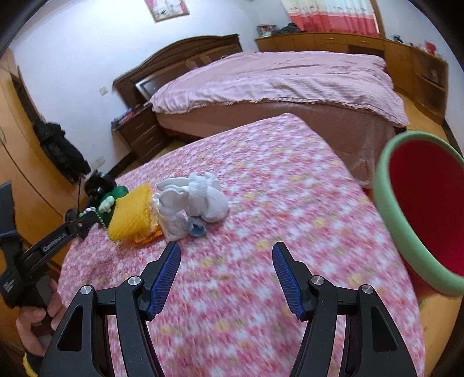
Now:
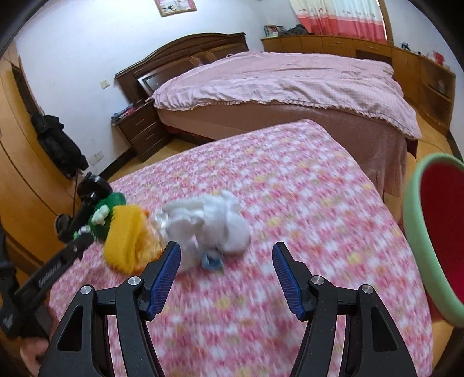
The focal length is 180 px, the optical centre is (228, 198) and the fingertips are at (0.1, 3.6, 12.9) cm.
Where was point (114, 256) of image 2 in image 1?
[119, 237]
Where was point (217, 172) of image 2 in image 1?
[205, 162]
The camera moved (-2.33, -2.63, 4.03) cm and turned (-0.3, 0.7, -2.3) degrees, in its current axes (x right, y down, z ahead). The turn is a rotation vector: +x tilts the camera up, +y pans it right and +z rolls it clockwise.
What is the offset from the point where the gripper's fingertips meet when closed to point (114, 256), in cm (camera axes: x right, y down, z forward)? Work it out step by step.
In image 1: (119, 237)
Lens distortion: too large to triangulate
Depth by eye ≈ 16.9 cm
Right of the camera ≈ -13.0 cm
Down from the camera ≈ 6.7 cm
From the fingertips = (right, down, depth) - fingertips = (-13.0, 6.7, 16.9) - (0.1, 3.6, 12.9) = (-13.1, 3.1, 4.0) cm
Between the fingers? no
